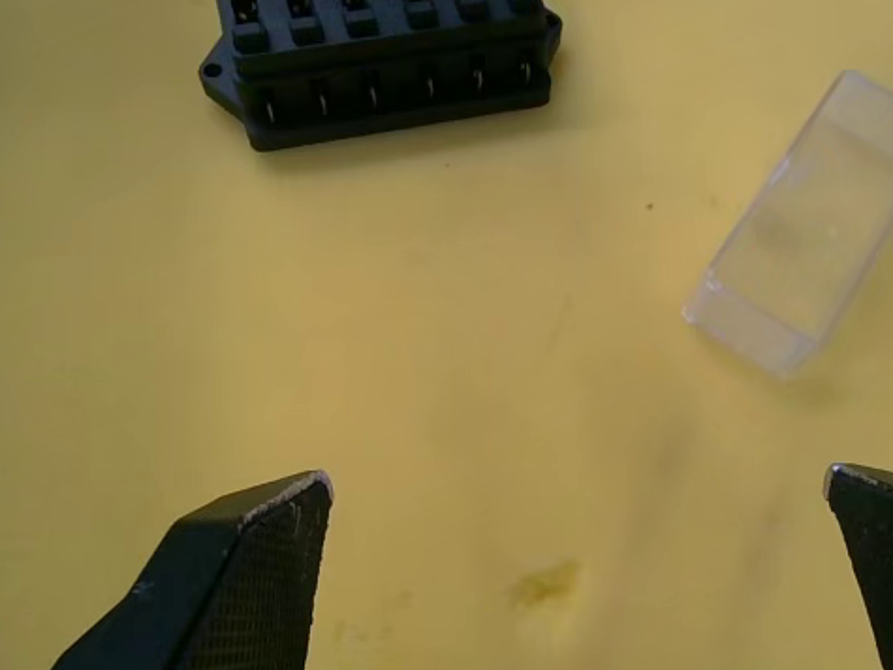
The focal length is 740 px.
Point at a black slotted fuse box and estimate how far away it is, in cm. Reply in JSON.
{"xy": [316, 59], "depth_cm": 19.4}
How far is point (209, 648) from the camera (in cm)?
6.3
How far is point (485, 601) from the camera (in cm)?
17.4
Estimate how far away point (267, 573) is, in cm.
7.8
